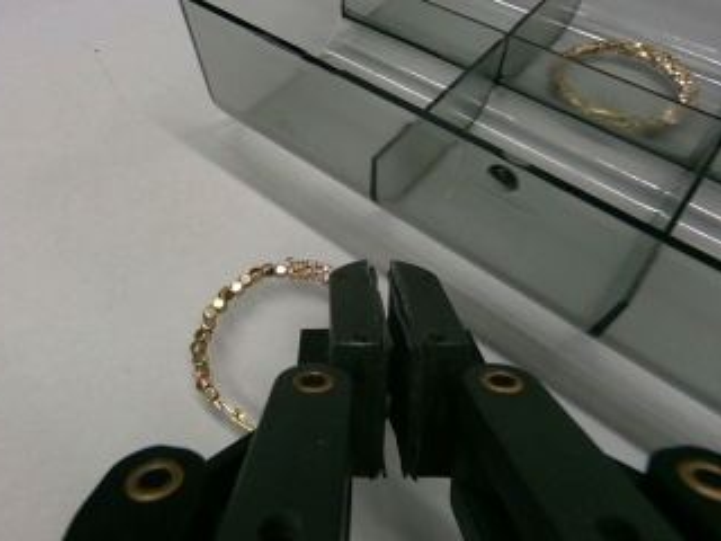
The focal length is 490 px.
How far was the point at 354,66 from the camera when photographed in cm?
16.6

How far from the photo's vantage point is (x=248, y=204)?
13.7 cm

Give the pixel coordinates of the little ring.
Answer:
(248, 327)

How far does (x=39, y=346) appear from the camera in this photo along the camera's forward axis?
0.373ft

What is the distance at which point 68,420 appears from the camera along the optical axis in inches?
4.11

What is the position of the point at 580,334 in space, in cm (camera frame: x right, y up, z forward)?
(5.1, -1.5, 11.7)

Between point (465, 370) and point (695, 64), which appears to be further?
point (695, 64)

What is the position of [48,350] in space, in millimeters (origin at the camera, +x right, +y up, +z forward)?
(-75, -19, 113)

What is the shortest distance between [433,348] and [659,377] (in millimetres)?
59

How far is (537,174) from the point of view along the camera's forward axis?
0.083 metres

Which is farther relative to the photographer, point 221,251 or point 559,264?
point 221,251

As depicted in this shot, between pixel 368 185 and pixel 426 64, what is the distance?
63mm

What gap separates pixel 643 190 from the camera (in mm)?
136

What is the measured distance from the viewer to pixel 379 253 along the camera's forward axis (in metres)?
0.128

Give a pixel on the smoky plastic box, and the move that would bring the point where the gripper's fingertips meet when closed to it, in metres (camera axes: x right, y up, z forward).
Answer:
(582,192), offset (0.033, 0.019, -0.031)

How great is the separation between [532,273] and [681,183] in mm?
53

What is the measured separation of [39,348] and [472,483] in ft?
0.339

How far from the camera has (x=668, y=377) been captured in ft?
0.331

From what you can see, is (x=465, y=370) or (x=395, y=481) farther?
(x=395, y=481)
